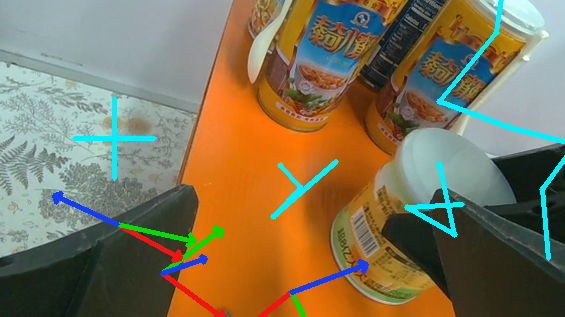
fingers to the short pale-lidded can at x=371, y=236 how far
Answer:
8.3 cm
